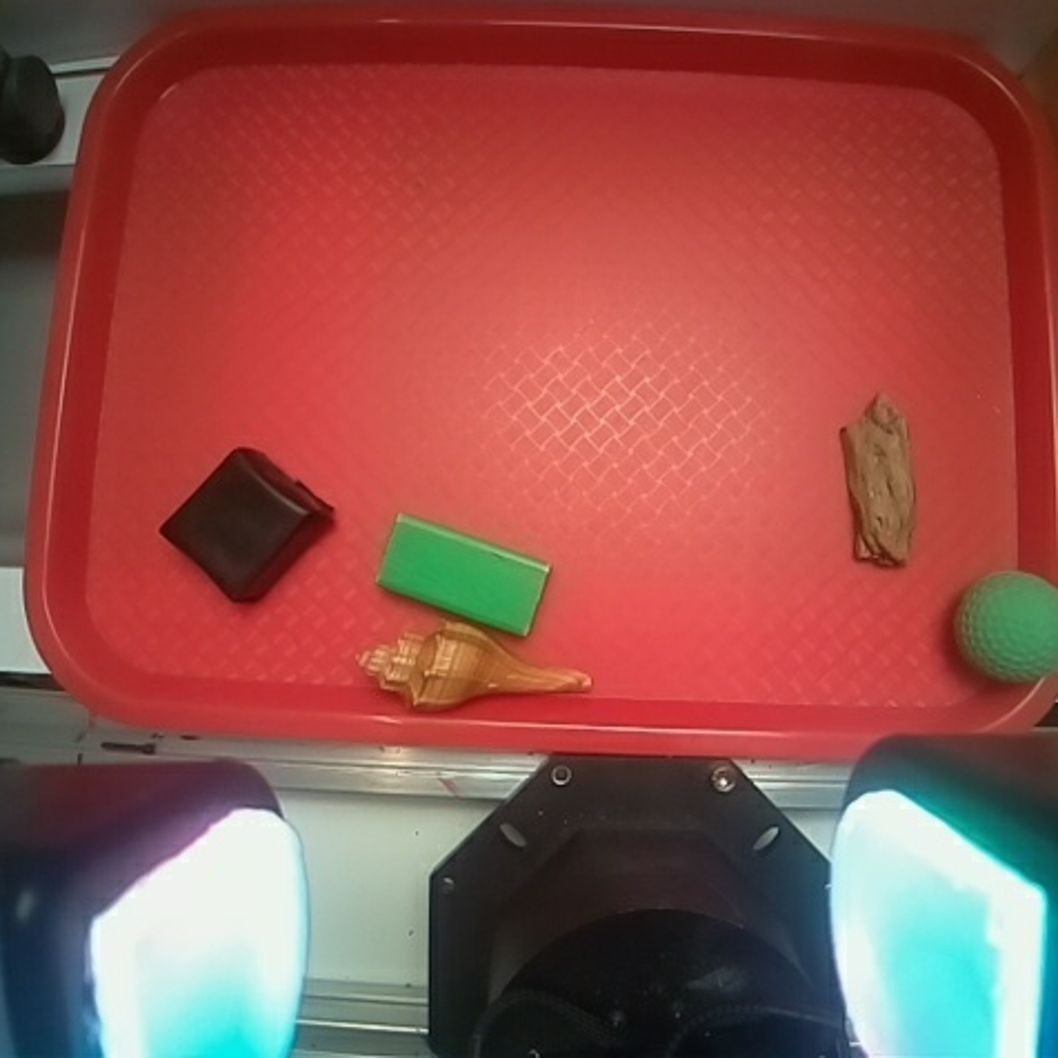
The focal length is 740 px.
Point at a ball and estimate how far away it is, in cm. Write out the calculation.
Pixel: (1014, 625)
Endpoints: (1015, 572), (1015, 683)
Apparent size = 683 − 572 = 111 px
Physical size ≈ 4.2 cm
Depth = focal length × physical size ÷ apparent size = 740 × 4.2 ÷ 111 = 28.0 cm
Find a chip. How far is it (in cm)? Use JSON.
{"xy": [881, 483], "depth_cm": 29.2}
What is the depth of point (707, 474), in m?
0.297
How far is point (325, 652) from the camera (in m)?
0.289
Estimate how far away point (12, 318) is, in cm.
30.4
